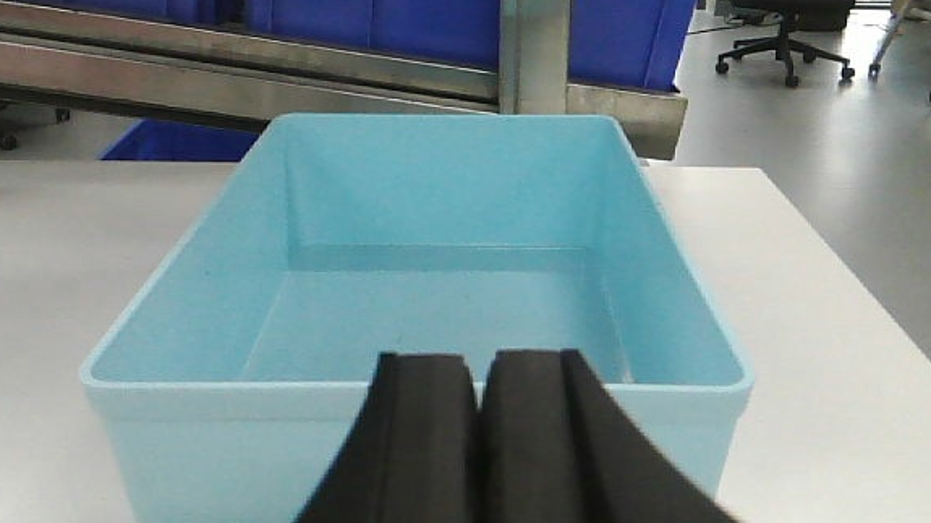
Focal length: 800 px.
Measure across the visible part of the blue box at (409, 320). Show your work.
Real size ≈ 25.3 cm
Edges: (81, 382), (691, 268)
Apparent size = sqrt((691 - 81)^2 + (382 - 268)^2) = 621 px
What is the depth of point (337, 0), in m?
0.759
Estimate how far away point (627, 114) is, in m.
0.754
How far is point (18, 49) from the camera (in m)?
0.720
